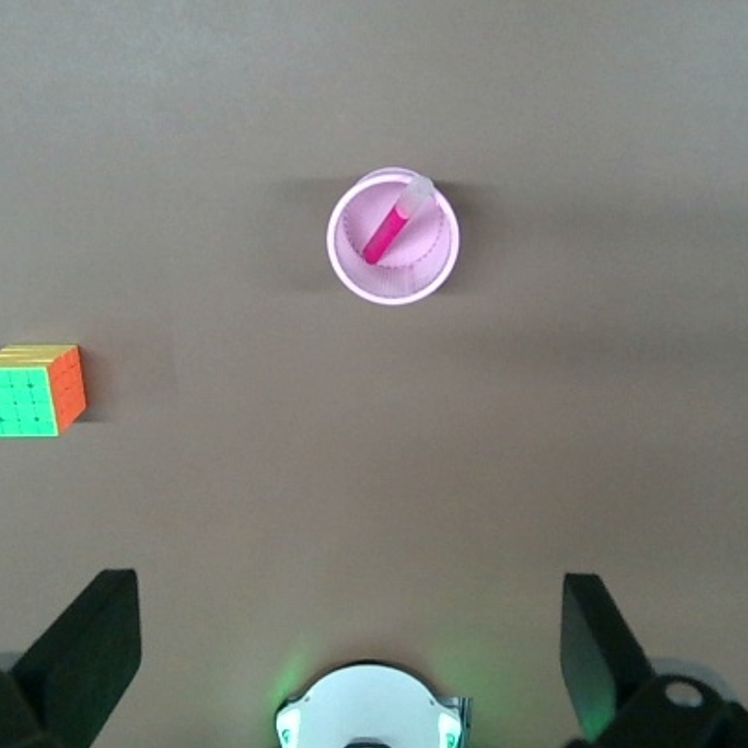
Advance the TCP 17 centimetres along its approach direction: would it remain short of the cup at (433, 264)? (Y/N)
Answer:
Y
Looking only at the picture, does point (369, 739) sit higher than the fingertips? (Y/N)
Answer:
N
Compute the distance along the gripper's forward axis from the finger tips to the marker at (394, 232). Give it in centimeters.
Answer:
roughly 37.8 centimetres
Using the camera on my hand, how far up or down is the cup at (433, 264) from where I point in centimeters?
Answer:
8.8 centimetres up
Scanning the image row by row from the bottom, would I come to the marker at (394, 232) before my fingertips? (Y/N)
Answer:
N
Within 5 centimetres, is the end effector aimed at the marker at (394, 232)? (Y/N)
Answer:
N
